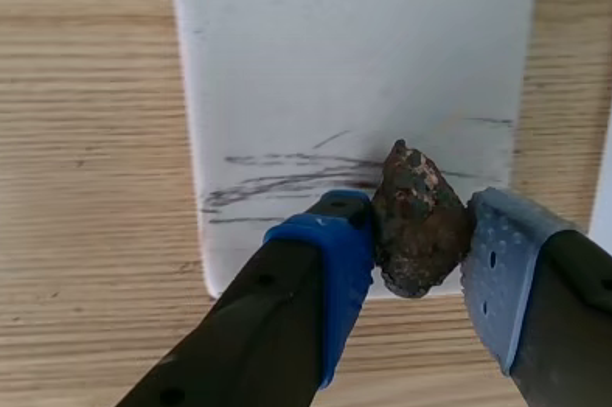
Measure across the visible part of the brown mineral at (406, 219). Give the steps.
Real span ≈ 2.0 cm
Edge pixels: (373, 219), (469, 219)
Span in the image = 469 - 373 = 96 px
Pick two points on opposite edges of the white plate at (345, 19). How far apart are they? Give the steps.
Real span ≈ 5.8 cm
Edge pixels: (184, 63), (524, 63)
Span in the image = 524 - 184 = 340 px
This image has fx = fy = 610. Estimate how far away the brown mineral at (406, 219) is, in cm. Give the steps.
Depth = focal length × real span / span in the image = 610 × 2.0 / 96 = 12.7 cm
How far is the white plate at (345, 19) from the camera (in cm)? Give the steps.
Depth = focal length × real span / span in the image = 610 × 5.8 / 340 = 10.4 cm
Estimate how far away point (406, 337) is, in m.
0.147
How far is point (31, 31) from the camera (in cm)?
10.6
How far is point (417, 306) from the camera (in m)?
0.143
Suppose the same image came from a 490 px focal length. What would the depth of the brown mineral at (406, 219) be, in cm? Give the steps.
Depth = focal length × real span / span in the image = 490 × 2.0 / 96 = 10.2 cm
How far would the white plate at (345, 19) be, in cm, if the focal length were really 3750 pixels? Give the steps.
Depth = focal length × real span / span in the image = 3750 × 5.8 / 340 = 64.0 cm
